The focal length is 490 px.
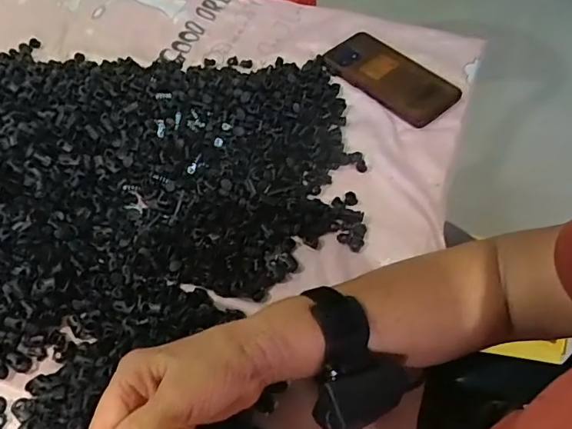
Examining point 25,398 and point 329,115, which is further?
point 329,115

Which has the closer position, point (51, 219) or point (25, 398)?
point (25, 398)

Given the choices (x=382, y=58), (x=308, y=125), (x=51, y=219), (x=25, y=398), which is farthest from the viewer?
(x=382, y=58)

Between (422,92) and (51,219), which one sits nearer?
(51,219)

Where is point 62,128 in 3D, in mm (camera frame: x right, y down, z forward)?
(-234, -91, 519)

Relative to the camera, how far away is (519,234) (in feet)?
1.32

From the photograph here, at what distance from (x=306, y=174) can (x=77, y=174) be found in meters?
0.23

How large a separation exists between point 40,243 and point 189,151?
0.17 metres

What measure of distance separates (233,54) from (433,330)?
1.434 ft

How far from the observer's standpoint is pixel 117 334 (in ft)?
1.37

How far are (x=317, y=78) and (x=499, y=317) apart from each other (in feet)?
1.11

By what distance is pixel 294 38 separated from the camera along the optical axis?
642 mm

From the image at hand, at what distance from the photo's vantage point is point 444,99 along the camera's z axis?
55.9cm

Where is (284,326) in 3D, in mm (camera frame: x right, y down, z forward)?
(-1, 77, 341)

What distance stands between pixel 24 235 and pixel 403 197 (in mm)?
360

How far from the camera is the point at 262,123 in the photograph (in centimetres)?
51.8

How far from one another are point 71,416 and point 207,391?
0.450 ft

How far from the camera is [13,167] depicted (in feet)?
1.60

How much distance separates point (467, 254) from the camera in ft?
1.29

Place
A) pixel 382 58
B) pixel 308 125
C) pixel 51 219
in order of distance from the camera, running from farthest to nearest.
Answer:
pixel 382 58
pixel 308 125
pixel 51 219

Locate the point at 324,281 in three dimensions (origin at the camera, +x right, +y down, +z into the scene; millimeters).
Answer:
(36, 62, 458)

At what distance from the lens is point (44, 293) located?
437 mm

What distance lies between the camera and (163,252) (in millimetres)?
464
